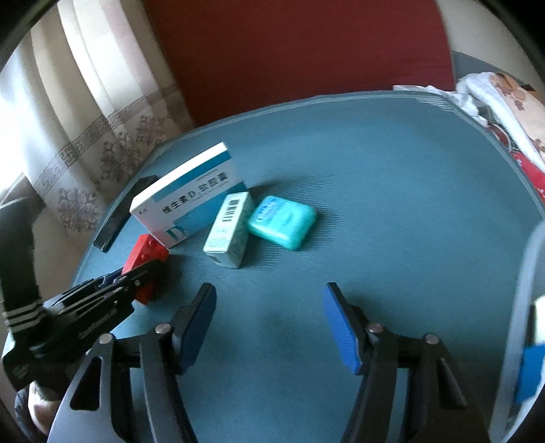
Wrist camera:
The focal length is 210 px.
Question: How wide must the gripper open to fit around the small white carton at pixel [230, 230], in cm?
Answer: I'd put it at 3.0 cm.

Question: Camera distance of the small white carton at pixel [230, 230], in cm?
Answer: 15.7 cm from the camera.

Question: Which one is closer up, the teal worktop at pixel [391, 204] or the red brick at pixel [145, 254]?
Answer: Closer: the teal worktop

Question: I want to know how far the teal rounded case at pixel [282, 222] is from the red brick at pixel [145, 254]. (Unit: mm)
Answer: Roughly 131 mm in a straight line.

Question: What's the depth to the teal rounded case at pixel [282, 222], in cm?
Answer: The depth is 15.4 cm.

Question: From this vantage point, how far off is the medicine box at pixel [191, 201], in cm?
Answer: Its depth is about 18.6 cm.

